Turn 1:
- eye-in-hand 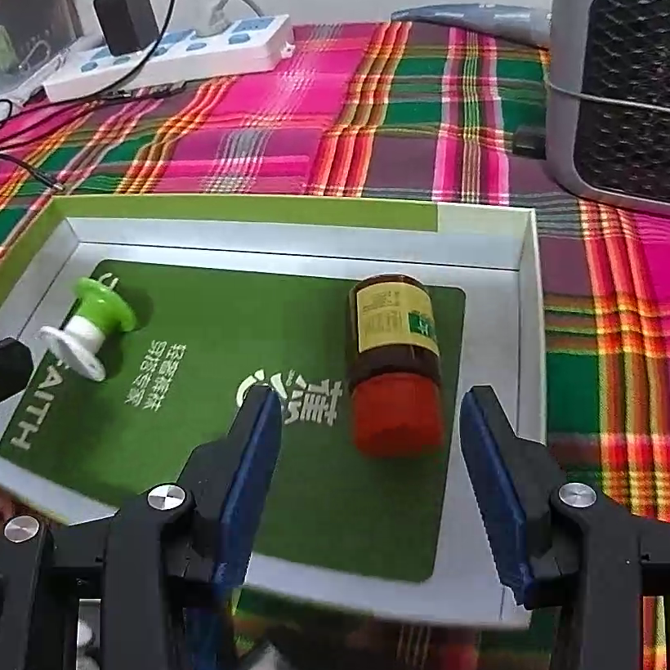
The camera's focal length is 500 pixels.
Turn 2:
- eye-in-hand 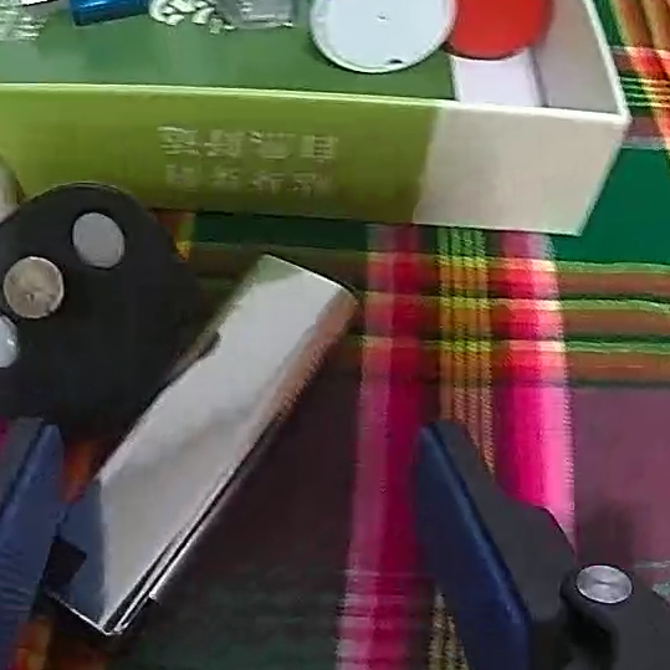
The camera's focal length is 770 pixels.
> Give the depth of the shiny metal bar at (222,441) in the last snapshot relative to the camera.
Depth: 4.8 inches.
